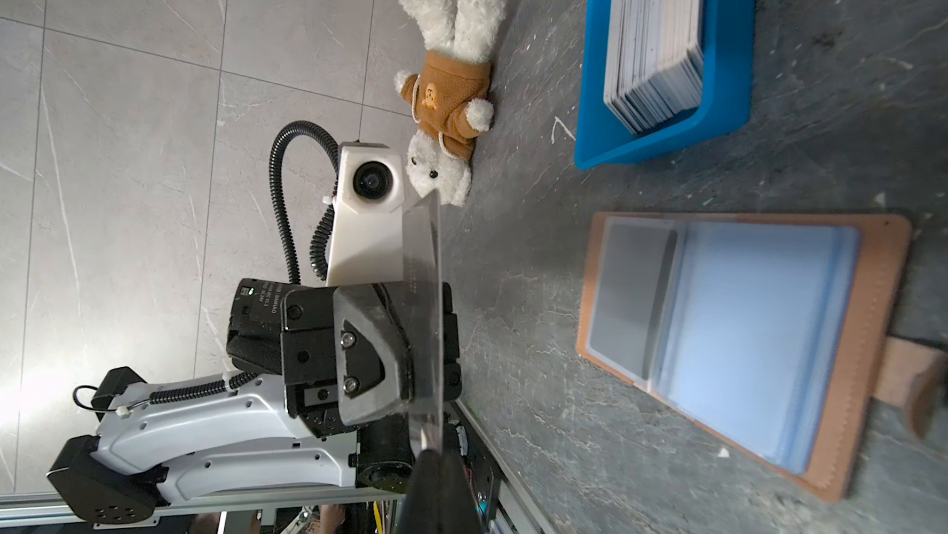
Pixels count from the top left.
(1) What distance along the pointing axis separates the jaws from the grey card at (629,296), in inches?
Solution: 5.4 in.
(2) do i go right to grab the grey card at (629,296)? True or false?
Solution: True.
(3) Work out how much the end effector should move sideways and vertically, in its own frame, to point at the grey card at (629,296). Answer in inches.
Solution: Right: 5.0 in, down: 1.5 in.
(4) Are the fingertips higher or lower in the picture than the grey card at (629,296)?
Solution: Lower.
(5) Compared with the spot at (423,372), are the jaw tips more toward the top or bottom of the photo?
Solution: Bottom.
